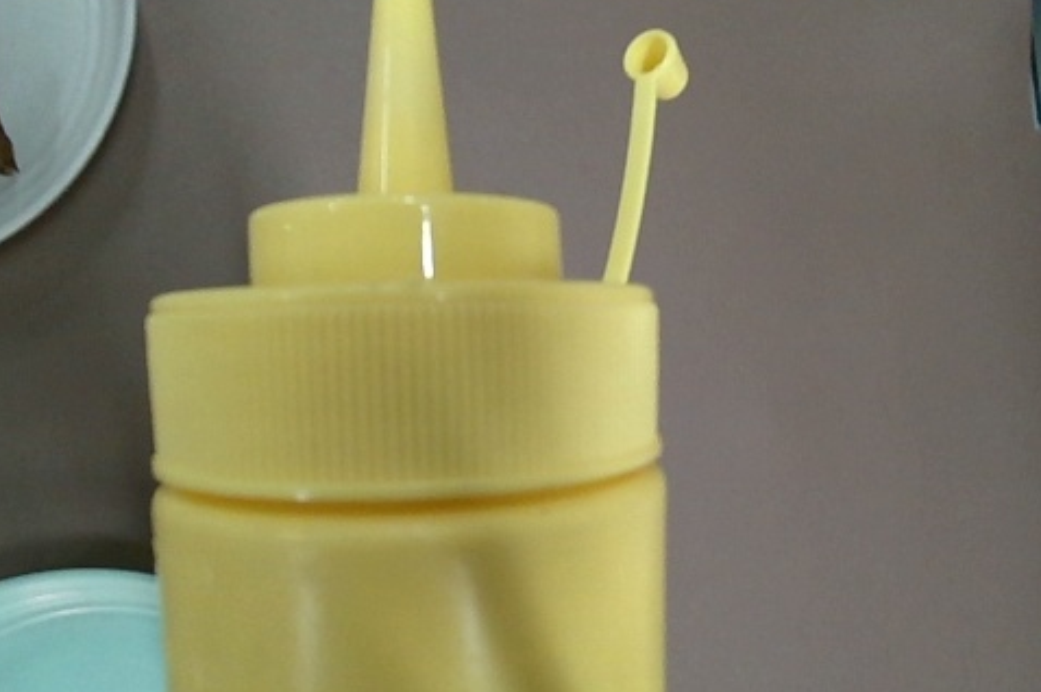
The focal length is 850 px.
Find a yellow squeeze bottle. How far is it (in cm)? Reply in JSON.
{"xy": [410, 505], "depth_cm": 6.7}
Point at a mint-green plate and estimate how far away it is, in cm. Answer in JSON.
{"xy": [22, 686], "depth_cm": 30.3}
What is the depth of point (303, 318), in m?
0.065
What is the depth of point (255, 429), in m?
0.067
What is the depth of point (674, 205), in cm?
35.4
